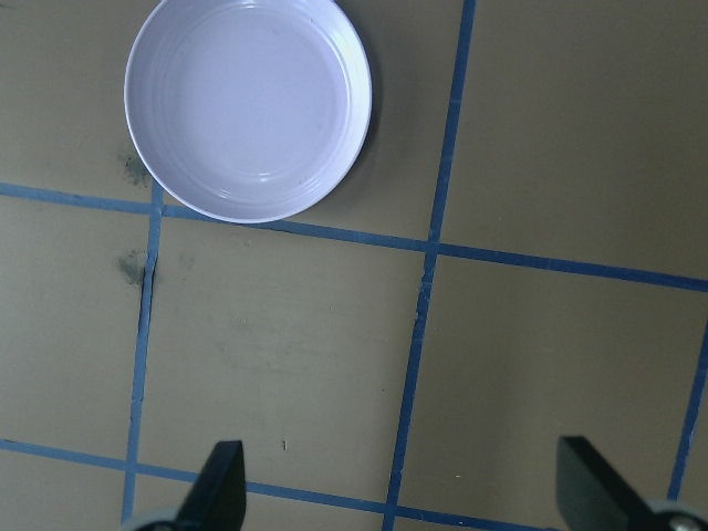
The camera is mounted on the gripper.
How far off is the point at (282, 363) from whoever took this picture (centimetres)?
45.4 cm, roughly.
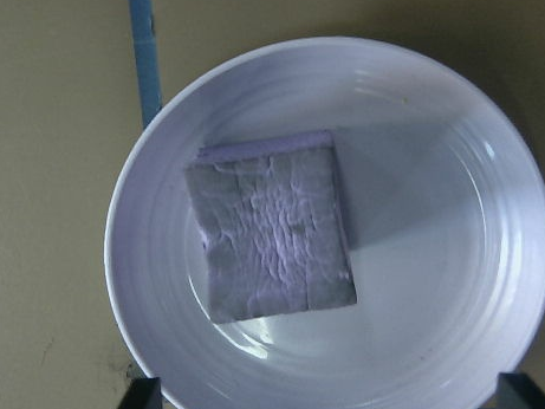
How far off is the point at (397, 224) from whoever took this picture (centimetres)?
26.2 cm, roughly.
